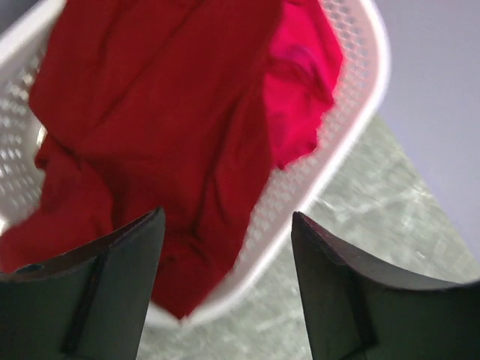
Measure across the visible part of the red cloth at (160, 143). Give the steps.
Actual span ~ 18.9 cm
Edge pixels: (40, 119), (272, 167)
Span in the image = sqrt((272 - 40)**2 + (167 - 119)**2) = 237 px
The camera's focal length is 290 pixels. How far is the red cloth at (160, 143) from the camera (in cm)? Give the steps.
Distance from the camera = focal length * actual span / span in the image = 290 * 18.9 / 237 = 23.1 cm
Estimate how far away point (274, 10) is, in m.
0.253
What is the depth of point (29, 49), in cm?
17.7
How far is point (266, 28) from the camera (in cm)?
25.1
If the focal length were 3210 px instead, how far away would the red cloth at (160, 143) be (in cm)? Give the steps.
Distance from the camera = focal length * actual span / span in the image = 3210 * 18.9 / 237 = 256.0 cm
